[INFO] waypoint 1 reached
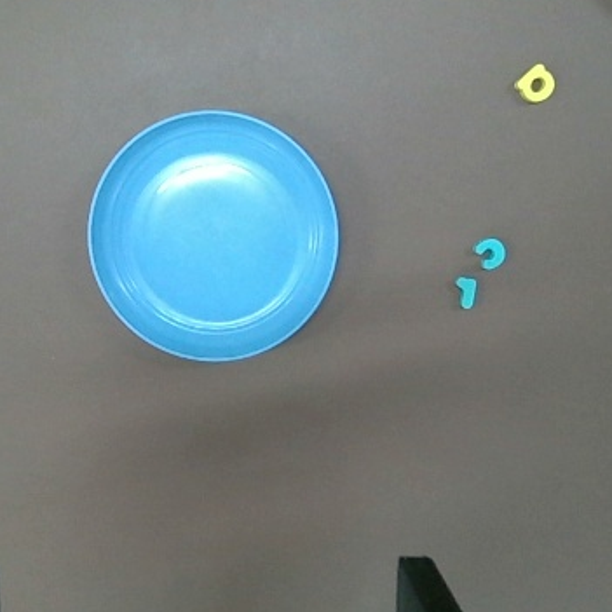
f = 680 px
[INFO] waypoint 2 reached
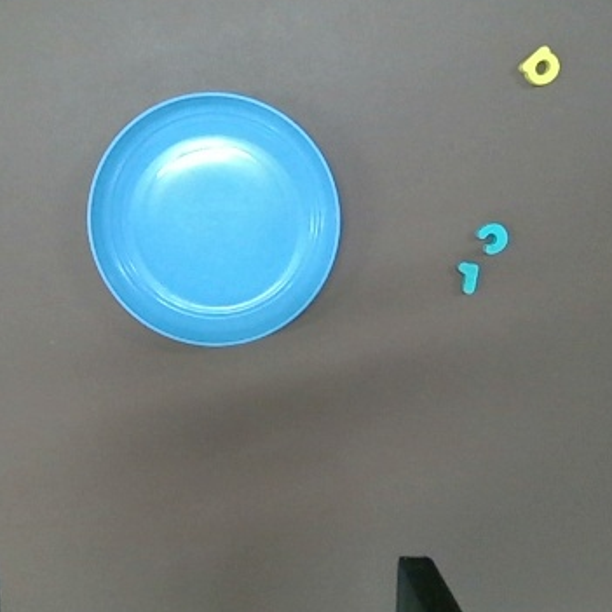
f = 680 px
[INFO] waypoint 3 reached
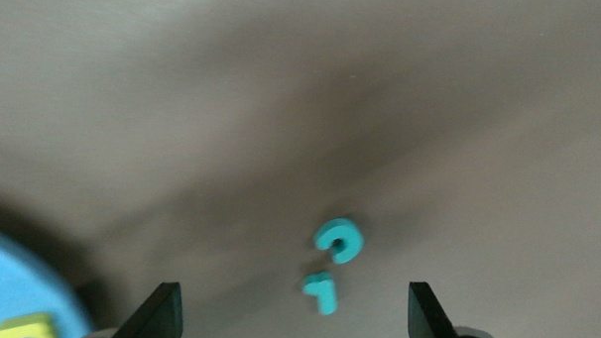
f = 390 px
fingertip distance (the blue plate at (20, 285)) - 14.0 centimetres
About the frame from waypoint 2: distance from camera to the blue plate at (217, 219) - 54.6 centimetres
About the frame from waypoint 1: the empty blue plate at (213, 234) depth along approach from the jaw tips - 39.6 centimetres
